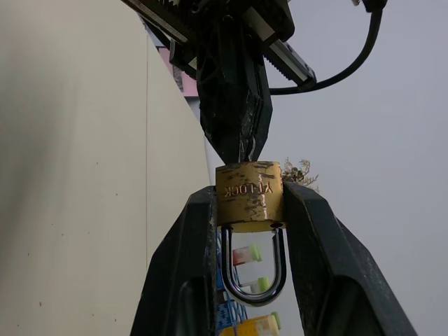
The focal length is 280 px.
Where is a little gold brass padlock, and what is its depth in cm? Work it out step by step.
Position in the image: (249, 187)
Edge pixels: (217, 198), (282, 196)
Apparent size = √((282 - 217)² + (198 - 196)²) = 65 px
Actual size ≈ 2.2 cm
Depth = focal length · actual size / apparent size = 280 · 2.2 / 65 = 9.5 cm
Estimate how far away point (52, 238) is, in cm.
23.0
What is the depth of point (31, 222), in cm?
21.5
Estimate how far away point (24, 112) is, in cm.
24.2
